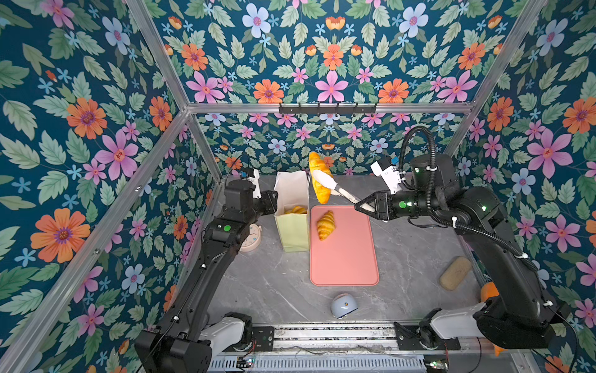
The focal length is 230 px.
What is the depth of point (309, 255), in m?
0.94
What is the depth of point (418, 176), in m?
0.44
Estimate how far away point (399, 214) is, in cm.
50.5
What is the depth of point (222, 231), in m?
0.51
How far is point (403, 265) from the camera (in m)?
0.93
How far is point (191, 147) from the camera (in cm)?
103.7
